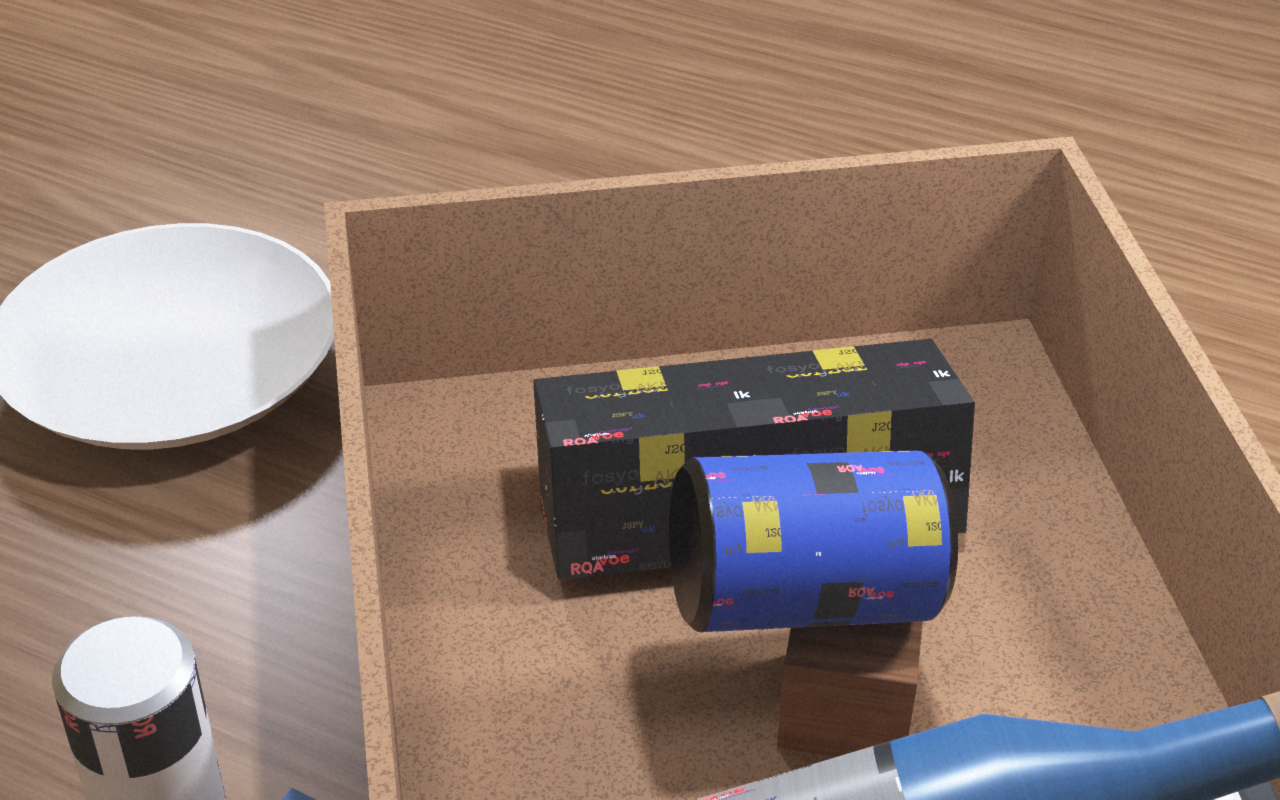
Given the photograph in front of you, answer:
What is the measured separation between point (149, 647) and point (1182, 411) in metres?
0.482

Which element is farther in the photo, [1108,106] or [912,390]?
[1108,106]

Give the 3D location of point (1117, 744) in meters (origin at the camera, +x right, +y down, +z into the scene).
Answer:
(0.173, 0.125, 0.683)

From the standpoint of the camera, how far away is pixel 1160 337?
0.906 metres

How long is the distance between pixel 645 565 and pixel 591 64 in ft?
1.621

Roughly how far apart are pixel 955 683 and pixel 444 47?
63.7 centimetres

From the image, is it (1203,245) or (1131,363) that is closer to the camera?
(1131,363)

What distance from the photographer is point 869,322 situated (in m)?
1.068

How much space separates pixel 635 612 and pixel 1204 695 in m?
0.269

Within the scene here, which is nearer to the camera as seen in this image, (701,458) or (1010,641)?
(701,458)

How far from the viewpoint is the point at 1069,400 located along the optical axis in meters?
1.033

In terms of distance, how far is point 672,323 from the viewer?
104.4cm

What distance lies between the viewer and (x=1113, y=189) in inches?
46.85

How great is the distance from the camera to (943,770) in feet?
2.219

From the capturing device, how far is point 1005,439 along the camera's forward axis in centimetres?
100.9

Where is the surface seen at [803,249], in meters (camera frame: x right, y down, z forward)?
(0.089, -0.082, 1.025)

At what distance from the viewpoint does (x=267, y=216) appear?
1159mm
